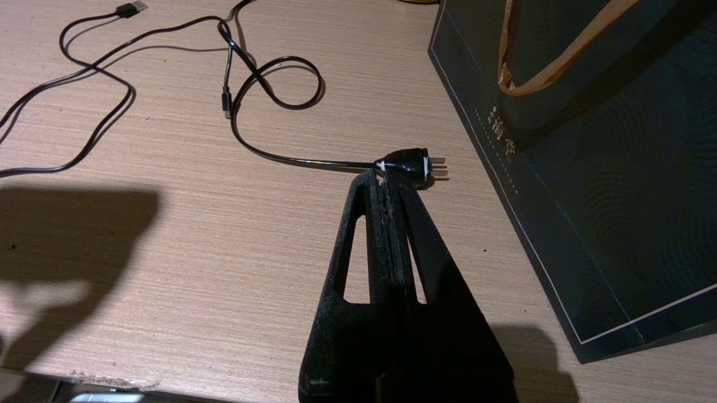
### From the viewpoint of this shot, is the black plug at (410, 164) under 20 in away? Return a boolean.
True

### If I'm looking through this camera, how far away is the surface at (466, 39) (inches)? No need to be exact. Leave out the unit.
13

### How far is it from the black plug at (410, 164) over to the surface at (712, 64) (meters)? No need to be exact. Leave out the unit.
0.19

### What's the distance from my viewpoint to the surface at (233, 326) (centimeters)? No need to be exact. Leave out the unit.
26

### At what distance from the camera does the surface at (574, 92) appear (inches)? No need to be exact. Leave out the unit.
9

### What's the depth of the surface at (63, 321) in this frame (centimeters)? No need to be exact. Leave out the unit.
25

